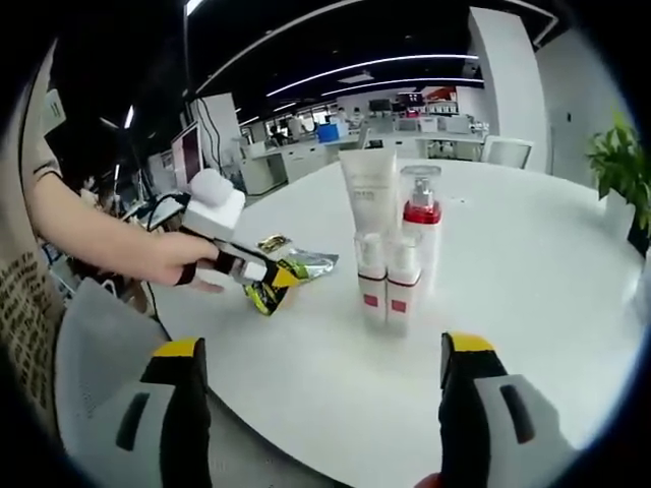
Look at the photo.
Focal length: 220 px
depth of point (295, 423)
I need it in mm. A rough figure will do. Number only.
150

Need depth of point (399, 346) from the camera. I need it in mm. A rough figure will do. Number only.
208

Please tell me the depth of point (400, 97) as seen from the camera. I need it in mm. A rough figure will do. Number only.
3824

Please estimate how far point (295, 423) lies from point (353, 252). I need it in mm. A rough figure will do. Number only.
294

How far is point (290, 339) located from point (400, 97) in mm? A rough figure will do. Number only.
5304

